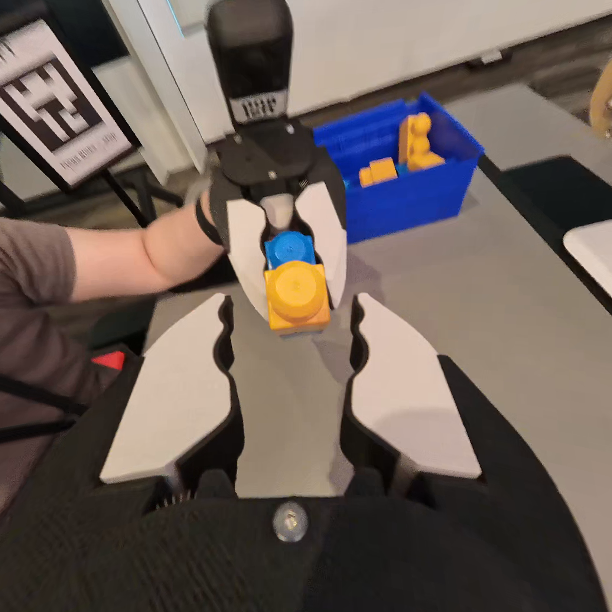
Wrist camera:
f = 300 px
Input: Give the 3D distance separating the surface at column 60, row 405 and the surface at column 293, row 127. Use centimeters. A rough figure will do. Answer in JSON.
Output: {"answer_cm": 41}
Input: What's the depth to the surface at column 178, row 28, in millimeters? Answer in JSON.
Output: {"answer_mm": 2127}
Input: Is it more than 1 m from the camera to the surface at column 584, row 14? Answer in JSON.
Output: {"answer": true}
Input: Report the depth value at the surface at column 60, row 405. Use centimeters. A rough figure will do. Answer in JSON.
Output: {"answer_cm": 36}
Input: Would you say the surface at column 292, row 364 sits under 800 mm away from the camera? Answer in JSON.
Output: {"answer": true}
